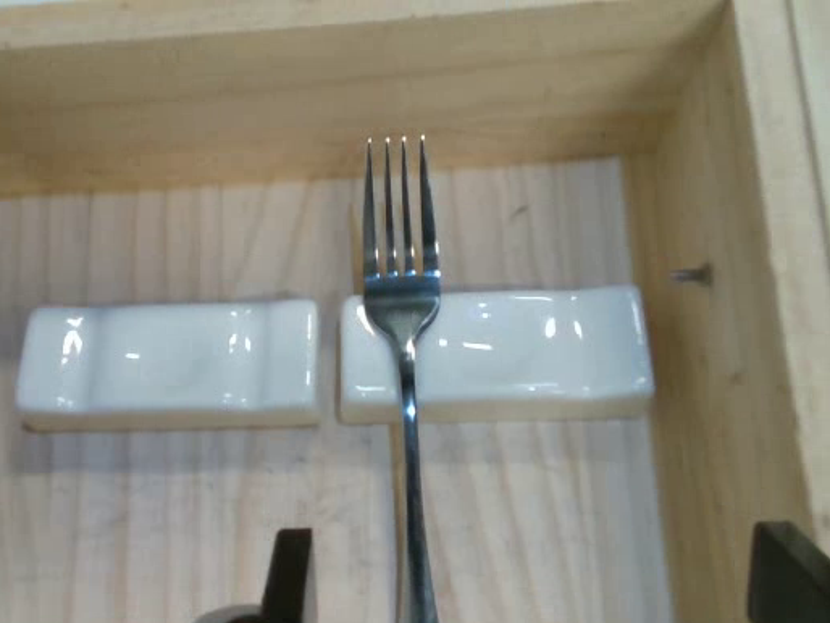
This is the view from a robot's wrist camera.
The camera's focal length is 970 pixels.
How wide is the small white rectangular block at (220, 365), so I know how far to open the claw?
(1) 4.3 cm (2) 2.4 cm
(1) 4.3 cm
i need the depth for the fork at (402, 297)
(1) 33.2 cm (2) 3.6 cm (3) 7.5 cm (4) 15.8 cm
(1) 33.2 cm
How long would the small white rectangular block at (220, 365) be if I held it up to a ruler?
(1) 10.3 cm (2) 17.3 cm
(1) 10.3 cm
